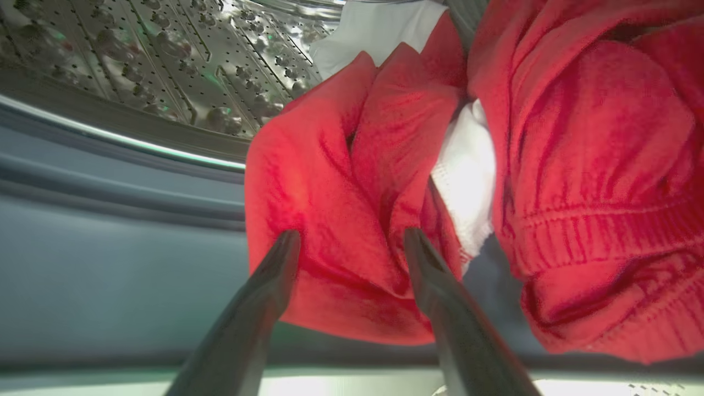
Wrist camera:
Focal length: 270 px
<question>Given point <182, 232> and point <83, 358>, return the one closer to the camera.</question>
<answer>point <83, 358></answer>
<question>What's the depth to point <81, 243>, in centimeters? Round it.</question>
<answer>11cm</answer>
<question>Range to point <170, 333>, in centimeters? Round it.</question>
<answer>11cm</answer>
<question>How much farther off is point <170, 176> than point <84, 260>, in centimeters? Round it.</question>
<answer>3cm</answer>
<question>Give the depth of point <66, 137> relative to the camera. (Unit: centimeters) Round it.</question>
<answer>12cm</answer>
